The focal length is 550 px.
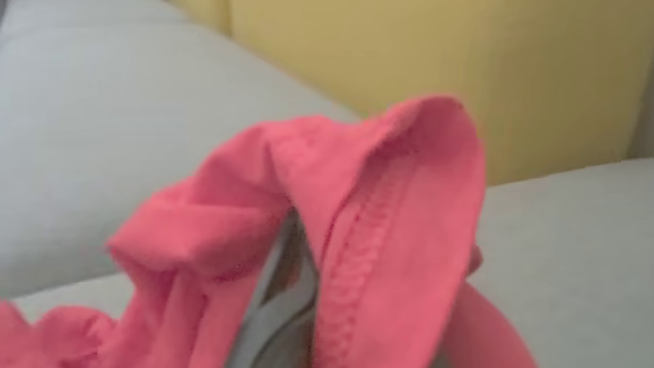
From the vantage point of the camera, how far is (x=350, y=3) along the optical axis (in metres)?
0.939

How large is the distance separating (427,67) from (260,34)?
715 millimetres

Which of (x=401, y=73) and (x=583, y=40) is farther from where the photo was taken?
(x=401, y=73)

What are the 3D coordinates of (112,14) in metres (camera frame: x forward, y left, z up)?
(1.645, 0.645, 0.512)

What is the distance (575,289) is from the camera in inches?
15.66

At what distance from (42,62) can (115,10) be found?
67.2 cm

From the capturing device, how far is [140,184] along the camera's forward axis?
0.618 meters

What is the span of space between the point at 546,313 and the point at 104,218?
434 millimetres

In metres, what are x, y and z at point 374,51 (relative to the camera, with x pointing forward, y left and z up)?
(0.880, -0.076, 0.213)

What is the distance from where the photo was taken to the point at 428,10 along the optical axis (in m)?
0.743

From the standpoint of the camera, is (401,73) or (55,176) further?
(401,73)

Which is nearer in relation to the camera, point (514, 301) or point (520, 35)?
point (514, 301)

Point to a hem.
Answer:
(389,216)

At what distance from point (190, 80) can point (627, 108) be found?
0.696 meters

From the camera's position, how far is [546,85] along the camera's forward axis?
0.687 metres

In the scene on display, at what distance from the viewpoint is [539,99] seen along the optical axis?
693 mm

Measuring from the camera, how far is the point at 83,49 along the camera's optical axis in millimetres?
1186

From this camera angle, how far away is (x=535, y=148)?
0.724 meters
